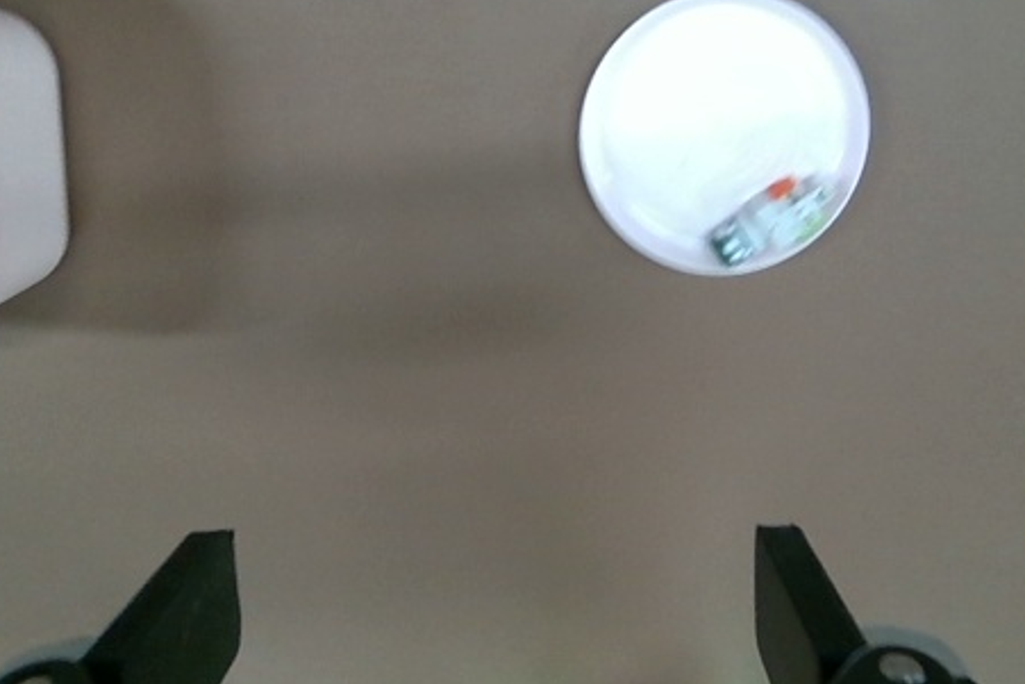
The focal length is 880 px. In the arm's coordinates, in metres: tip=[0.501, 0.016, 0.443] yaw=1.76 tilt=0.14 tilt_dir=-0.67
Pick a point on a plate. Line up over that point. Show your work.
Plate: pixel (698, 94)
Where the gripper would land: (602, 178)
Offset right in the image: about 0.062 m
Offset up in the image: about 0.054 m
Image right, in the arm's axes = (cos(yaw), sin(yaw)) = (cos(1.76), sin(1.76)) = (-0.188, 0.982)
Image up, in the arm's axes = (-sin(yaw), cos(yaw)) = (-0.982, -0.188)
Move = offset right * image right + offset up * image up = 0.062 * (-0.188, 0.982) + 0.054 * (-0.982, -0.188) = (-0.065, 0.051) m
New position = tip + move = (0.501, 0.016) + (-0.065, 0.051) = (0.436, 0.067) m
Length of the move = sqrt((-0.065)^2 + 0.051^2) = 0.083 m
Lined up before the move (within 0.02 m)? 0.083 >= 0.02, so no
